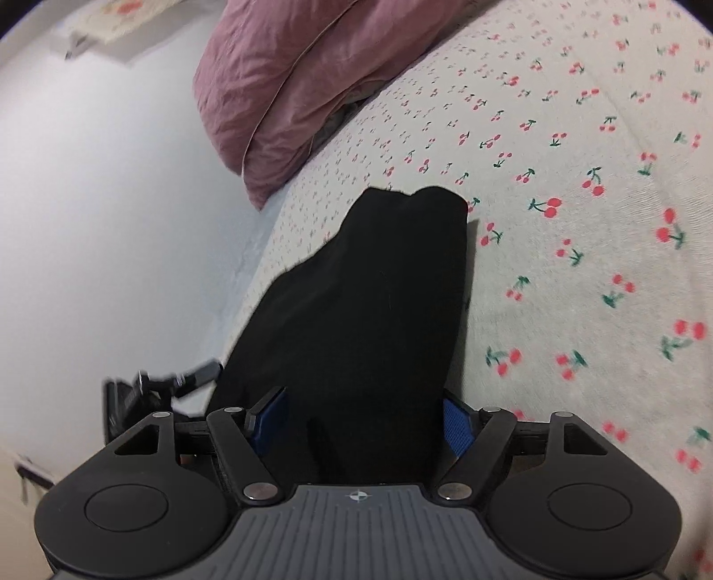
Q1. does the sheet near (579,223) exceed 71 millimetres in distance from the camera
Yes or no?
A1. Yes.

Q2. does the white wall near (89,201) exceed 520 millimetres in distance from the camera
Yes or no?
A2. Yes.

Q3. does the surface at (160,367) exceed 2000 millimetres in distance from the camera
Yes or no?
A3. No.

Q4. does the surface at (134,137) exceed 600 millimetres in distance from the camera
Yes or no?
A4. Yes.

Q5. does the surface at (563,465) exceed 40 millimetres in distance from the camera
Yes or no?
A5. Yes.

